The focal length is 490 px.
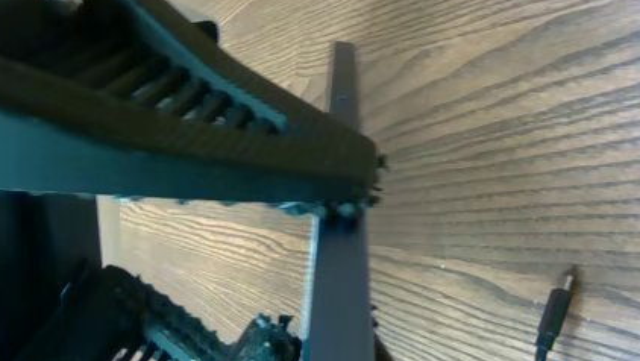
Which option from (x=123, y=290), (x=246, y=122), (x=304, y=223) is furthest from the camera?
(x=304, y=223)

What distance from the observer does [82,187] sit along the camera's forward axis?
6.6cm

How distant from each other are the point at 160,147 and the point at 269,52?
385 millimetres

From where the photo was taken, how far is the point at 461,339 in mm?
264

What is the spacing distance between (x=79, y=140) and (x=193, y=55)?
0.033 meters

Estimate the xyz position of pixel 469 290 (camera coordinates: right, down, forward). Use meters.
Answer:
(0.079, 0.058, 0.261)

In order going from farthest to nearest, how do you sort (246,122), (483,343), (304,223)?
1. (304,223)
2. (483,343)
3. (246,122)

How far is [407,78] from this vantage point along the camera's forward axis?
11.74 inches

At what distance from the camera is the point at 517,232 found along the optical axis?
23.8 centimetres

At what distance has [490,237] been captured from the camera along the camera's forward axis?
0.822 ft

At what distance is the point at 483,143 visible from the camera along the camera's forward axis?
255mm

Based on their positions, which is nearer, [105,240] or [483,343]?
[483,343]

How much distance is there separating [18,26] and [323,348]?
69 millimetres

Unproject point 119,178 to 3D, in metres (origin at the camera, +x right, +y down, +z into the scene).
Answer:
(-0.027, 0.000, 0.066)

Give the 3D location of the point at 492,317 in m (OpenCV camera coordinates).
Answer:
(0.087, 0.069, 0.249)

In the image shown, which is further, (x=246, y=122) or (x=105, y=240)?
(x=105, y=240)

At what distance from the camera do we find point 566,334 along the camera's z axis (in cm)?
21.9

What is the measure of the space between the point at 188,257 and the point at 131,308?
436mm

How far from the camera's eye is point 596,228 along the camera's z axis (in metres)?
0.209

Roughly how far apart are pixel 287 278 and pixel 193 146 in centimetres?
34.3

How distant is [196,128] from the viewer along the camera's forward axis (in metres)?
0.070

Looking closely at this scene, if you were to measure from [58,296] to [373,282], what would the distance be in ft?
0.697

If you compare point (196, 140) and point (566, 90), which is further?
point (566, 90)
